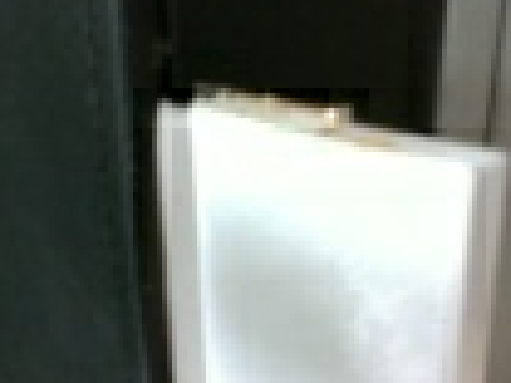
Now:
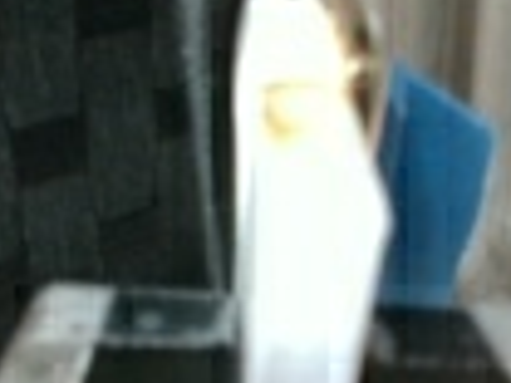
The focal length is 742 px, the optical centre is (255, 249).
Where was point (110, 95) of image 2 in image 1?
out of view
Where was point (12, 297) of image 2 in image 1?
out of view
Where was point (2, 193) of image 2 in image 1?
out of view
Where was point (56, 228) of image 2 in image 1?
out of view
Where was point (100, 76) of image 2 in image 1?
out of view
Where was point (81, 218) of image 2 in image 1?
out of view
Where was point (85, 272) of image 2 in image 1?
out of view
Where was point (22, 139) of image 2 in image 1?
out of view
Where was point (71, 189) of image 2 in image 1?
out of view
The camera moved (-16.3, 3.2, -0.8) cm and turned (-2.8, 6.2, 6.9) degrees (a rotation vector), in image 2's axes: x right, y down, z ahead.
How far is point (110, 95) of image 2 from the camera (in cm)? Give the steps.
Same point in image 1: out of view, so can't triangulate
Depth by eye ≈ 34.2 cm
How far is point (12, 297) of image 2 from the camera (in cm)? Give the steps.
Same point in image 1: out of view, so can't triangulate
Depth by eye ≈ 36.1 cm
